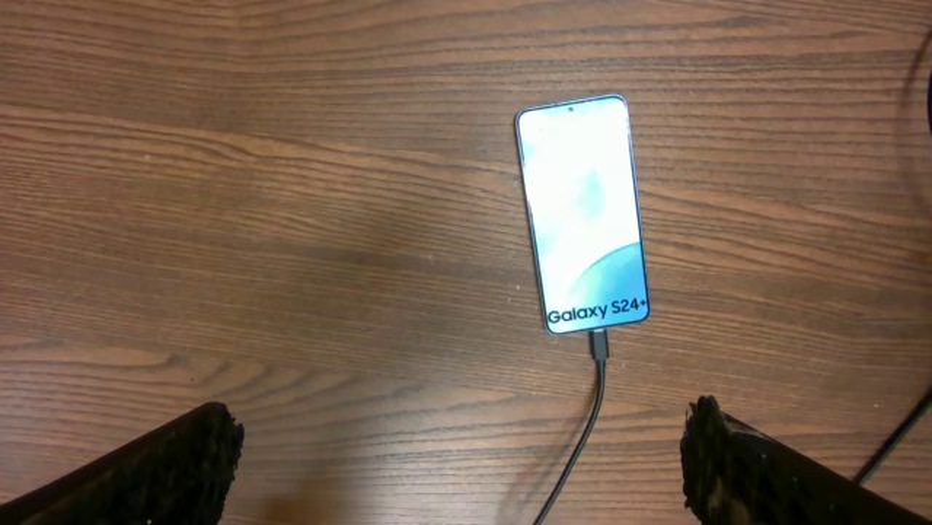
Question: Tool tip moves 10 centimeters along its heading. Still short of the phone at (574,133) afterwards?
Answer: Yes

Question: Report the phone at (574,133)'s offset above or below the gripper's aim line in the end effector's frame.
Answer: Go 1.1 centimeters up.

Question: Do you need to move left to be aligned with the phone at (574,133)?
Answer: No

